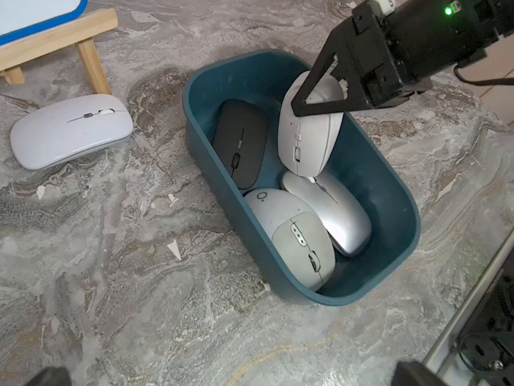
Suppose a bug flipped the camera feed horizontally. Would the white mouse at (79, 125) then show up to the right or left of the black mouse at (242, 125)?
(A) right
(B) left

(A) right

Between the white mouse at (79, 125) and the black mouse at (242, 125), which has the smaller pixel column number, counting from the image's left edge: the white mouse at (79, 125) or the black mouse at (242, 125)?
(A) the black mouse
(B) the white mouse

(B) the white mouse

